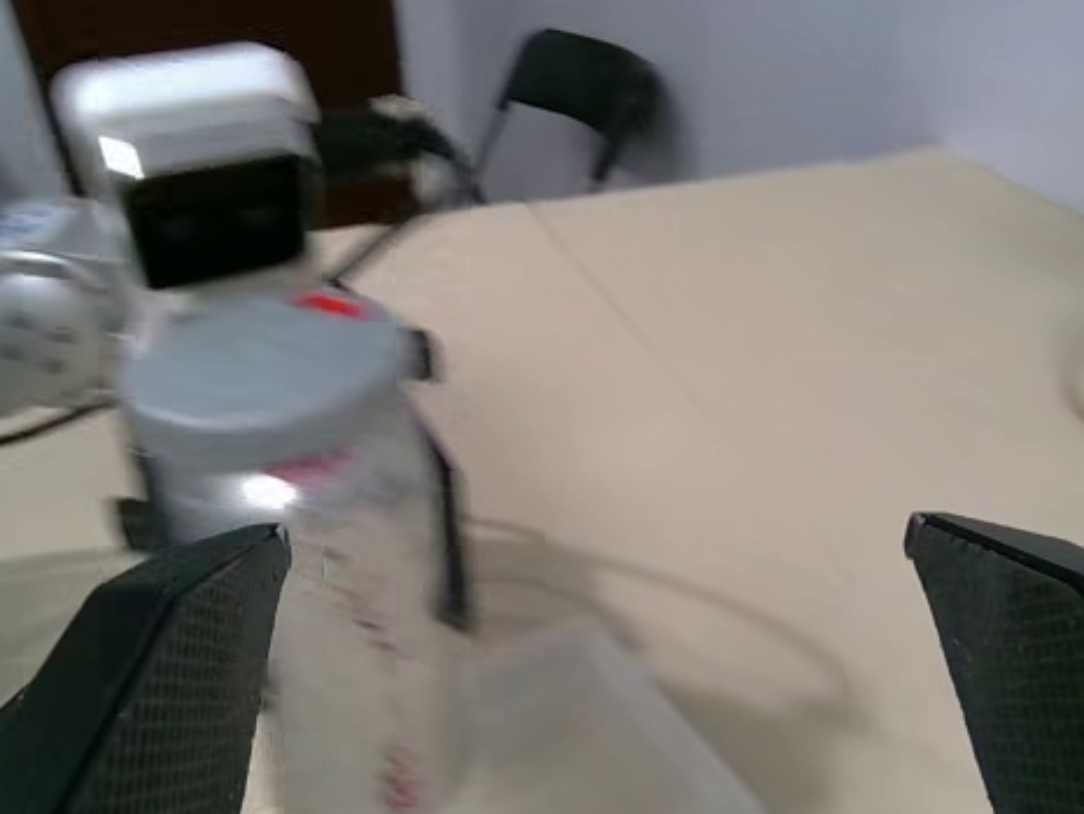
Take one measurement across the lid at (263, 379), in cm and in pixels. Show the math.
Actual size ≈ 4.9 cm
Opposite edges: (124, 409), (405, 349)
Apparent size = sqrt((405 - 124)^2 + (409 - 349)^2) = 287 px
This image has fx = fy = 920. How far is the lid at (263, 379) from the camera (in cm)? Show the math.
Depth = focal length * actual size / apparent size = 920 * 4.9 / 287 = 15.7 cm
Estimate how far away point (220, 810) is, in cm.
8.1
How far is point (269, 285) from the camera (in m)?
0.224
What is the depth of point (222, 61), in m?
0.201
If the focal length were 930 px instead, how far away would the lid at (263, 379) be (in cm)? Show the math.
Depth = focal length * actual size / apparent size = 930 * 4.9 / 287 = 15.9 cm
